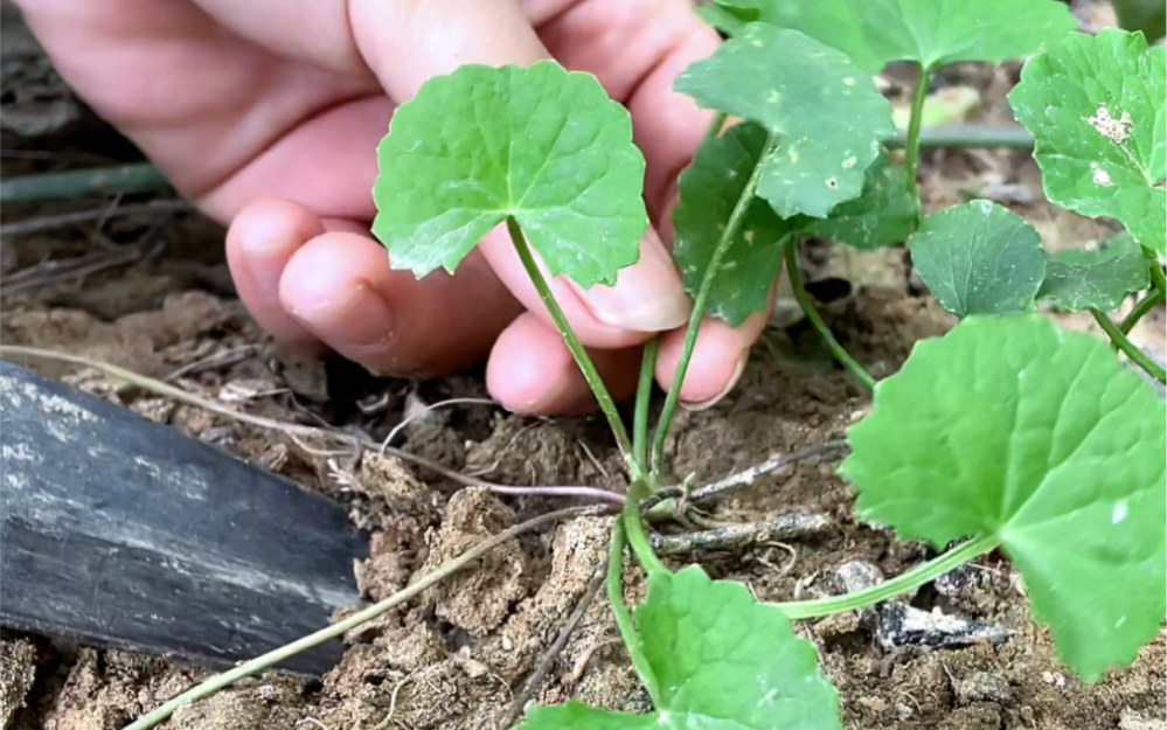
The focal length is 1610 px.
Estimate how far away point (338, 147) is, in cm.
31.5
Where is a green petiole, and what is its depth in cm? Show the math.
Pixel: (702, 305)
Edge pixels: (653, 473), (770, 134)
Apparent size = √((770 − 653)² + (473 − 134)²) = 359 px
True size ≈ 5.1 cm
Depth = focal length × true size / apparent size = 1610 × 5.1 / 359 = 22.9 cm
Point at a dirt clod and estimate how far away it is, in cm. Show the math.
Pixel: (491, 572)
Edge pixels: (472, 488), (480, 635)
Apparent size = √((480 − 472)² + (635 − 488)²) = 147 px
True size ≈ 2.1 cm
Depth = focal length × true size / apparent size = 1610 × 2.1 / 147 = 23.0 cm
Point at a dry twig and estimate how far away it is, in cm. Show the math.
Pixel: (556, 645)
Edge pixels: (505, 728), (606, 561)
Apparent size = √((606 − 505)² + (728 − 561)²) = 195 px
True size ≈ 2.7 cm
Depth = focal length × true size / apparent size = 1610 × 2.7 / 195 = 22.3 cm
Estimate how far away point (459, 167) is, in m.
0.203
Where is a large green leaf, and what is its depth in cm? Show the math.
Pixel: (716, 666)
Edge pixels: (529, 713), (817, 664)
Apparent size = √((817 − 529)² + (713 − 664)²) = 292 px
True size ≈ 3.3 cm
Depth = focal length × true size / apparent size = 1610 × 3.3 / 292 = 18.2 cm
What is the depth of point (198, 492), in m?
0.238
